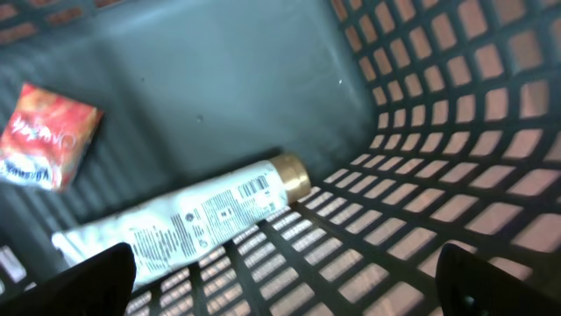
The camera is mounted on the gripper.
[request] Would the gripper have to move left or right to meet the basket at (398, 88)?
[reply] right
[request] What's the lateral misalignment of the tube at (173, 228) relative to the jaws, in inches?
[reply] left 3.6
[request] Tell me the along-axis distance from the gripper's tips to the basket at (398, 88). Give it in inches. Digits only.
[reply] 8.6
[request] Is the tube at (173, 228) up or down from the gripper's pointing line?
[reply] down
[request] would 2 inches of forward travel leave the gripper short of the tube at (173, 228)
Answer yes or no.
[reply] Yes.
